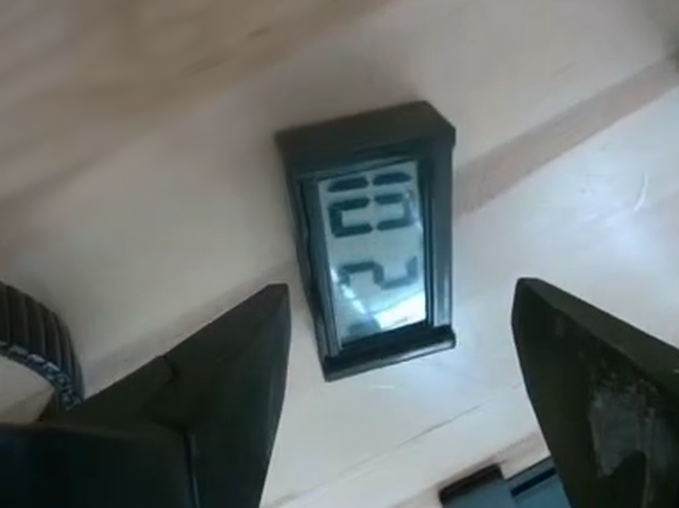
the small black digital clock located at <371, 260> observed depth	13 centimetres
